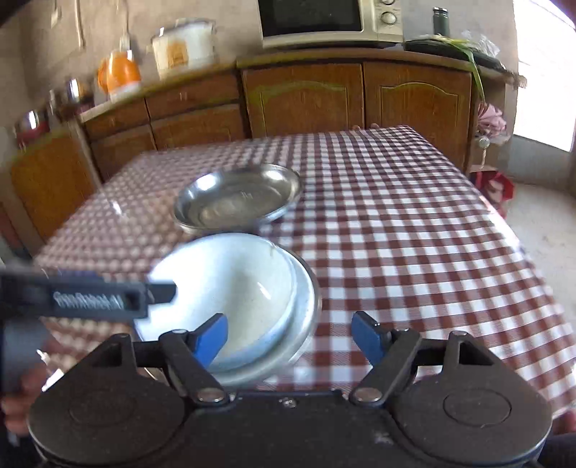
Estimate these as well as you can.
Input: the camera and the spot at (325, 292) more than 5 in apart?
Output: Yes
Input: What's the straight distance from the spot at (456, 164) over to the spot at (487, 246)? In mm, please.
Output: Roughly 664 mm
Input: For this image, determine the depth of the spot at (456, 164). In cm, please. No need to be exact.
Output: Roughly 79 cm
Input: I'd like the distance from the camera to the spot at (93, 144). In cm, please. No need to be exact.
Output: Roughly 91 cm
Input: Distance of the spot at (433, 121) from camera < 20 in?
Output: No
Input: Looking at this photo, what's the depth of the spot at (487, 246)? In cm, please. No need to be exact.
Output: Roughly 30 cm
